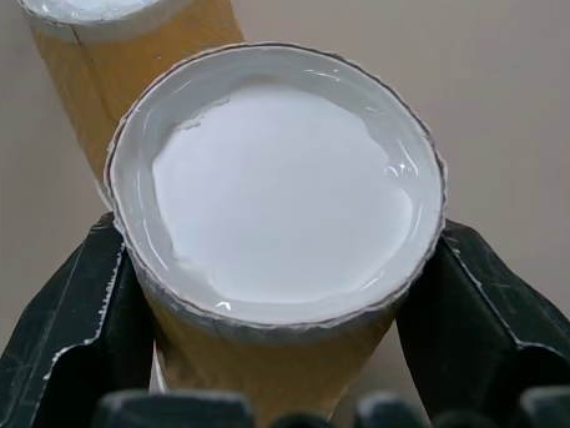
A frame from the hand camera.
The point at (87,306) is at a depth of 6.2 cm.
The point at (136,155) is at a depth of 7.5 cm.
The point at (298,75) is at a depth of 8.4 cm.
The point at (331,322) is at a depth of 6.5 cm.
The point at (175,120) is at a depth of 7.9 cm.
